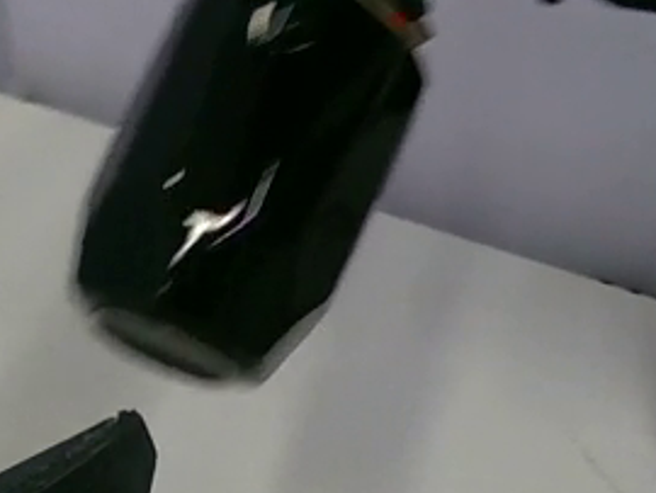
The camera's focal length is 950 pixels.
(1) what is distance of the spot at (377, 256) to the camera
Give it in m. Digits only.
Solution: 0.879
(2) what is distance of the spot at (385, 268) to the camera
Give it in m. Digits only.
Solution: 0.868
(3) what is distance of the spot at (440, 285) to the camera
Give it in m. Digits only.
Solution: 0.862
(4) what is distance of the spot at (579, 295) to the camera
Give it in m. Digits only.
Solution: 0.887
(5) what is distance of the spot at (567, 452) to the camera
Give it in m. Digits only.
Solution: 0.729
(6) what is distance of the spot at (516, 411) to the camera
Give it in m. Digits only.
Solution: 0.754
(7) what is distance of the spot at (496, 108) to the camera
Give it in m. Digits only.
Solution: 0.888
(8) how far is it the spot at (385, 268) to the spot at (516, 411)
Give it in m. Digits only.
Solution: 0.189
